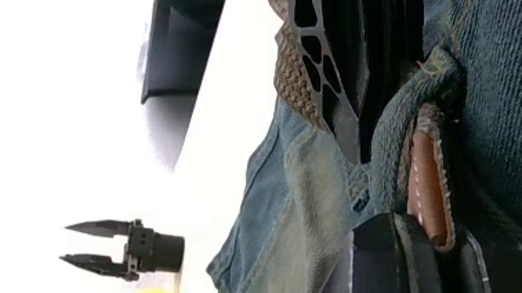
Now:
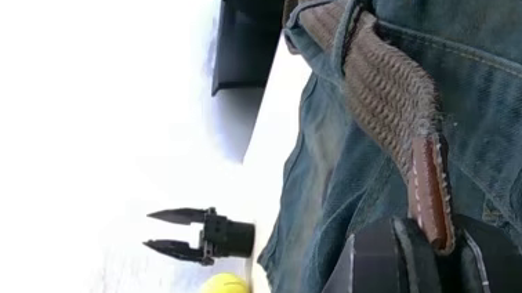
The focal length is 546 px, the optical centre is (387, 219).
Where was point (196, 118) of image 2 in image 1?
[123, 124]
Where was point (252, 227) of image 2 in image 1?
[181, 240]
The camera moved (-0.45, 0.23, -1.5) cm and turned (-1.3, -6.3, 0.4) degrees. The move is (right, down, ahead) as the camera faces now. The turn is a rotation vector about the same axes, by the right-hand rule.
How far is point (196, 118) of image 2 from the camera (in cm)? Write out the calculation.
Match in image 1: (123, 124)
Lens distortion: small
Corrected for the turn = (123, 124) rotated by (1.3, 6.3, -0.4) degrees = (192, 117)
Parallax in x = 192 - 196 = -4 px, too small to triangulate
Estimated depth ≈ 94.9 cm
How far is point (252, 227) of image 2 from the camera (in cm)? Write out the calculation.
Match in image 1: (181, 240)
Lens distortion: small
Corrected for the turn = (181, 240) rotated by (1.3, 6.3, -0.4) degrees = (247, 228)
Parallax in x = 247 - 252 = -5 px, too small to triangulate
Estimated depth ≈ 76.0 cm
